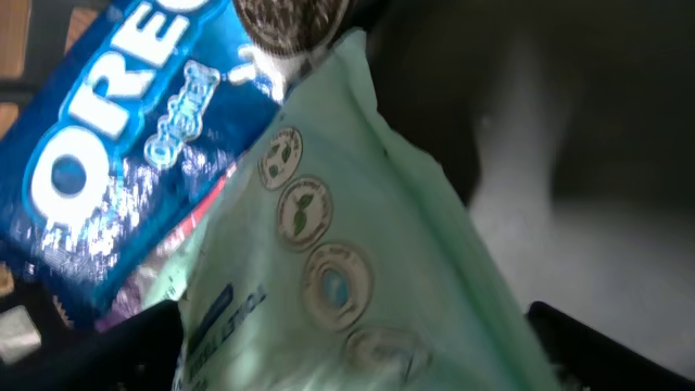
What is the Euclidean distance from the gripper fingertips to the blue Oreo pack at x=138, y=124 (centimeters)? No need to be exact. Just the number.
8
